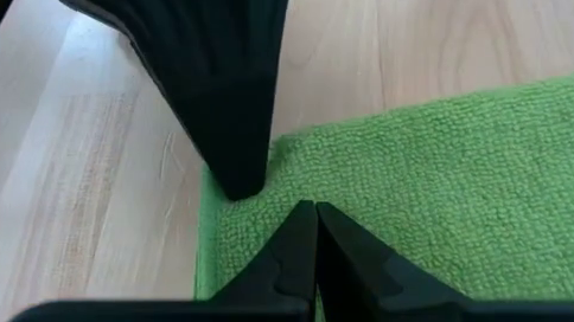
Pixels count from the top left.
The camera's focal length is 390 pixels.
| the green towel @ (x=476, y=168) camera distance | 11.2 centimeters |
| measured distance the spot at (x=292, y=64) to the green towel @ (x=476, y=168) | 7.2 centimeters |
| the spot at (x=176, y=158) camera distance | 13.4 centimeters |
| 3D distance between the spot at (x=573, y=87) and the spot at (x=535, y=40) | 2.1 centimeters |
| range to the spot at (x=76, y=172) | 14.0 centimeters |
